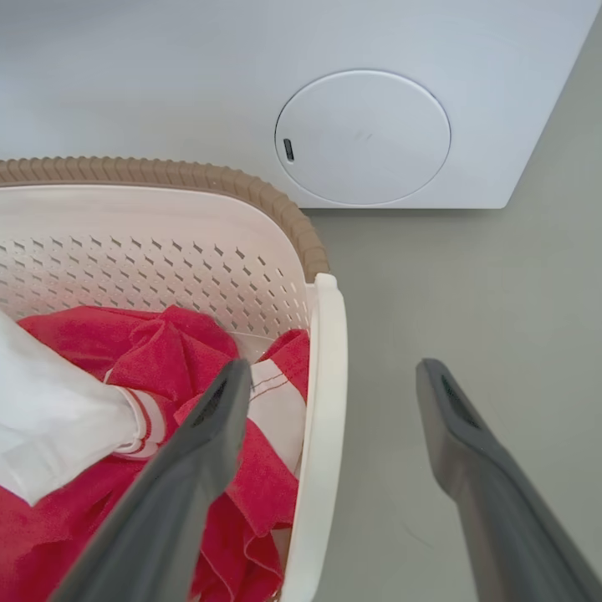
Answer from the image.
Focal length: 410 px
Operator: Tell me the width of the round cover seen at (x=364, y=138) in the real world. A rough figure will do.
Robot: About 4 inches
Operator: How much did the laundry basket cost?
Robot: Can't tell from the photo.
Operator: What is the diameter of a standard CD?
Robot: 12 centimetres
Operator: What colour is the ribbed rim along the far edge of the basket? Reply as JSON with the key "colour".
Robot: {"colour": "brown"}
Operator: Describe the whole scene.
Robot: A basket with perforated sides and a brown ribbed rim holds red and white fabric items. Behind it is the lower part of a white appliance with a round panel, standing on a plain grey floor. Two dark gripper fingers reach in from the bottom of the view.
